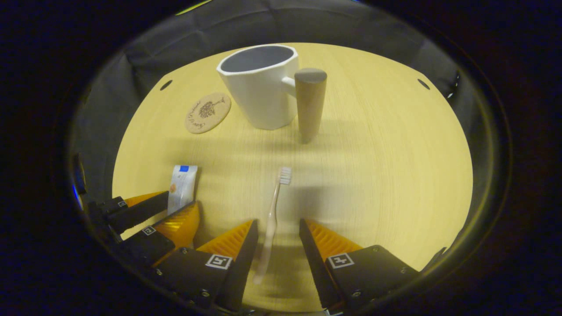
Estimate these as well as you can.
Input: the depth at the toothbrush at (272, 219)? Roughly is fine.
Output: Roughly 150 mm.
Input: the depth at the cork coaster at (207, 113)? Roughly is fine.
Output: Roughly 200 mm.
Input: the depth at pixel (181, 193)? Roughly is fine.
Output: Roughly 154 mm.
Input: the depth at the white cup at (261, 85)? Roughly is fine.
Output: Roughly 102 mm.
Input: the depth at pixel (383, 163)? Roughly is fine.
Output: Roughly 146 mm.
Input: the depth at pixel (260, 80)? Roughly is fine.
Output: Roughly 95 mm.
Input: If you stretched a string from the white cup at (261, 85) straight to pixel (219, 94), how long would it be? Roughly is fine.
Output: Roughly 159 mm.
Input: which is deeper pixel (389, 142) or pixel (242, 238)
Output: Pixel (389, 142).
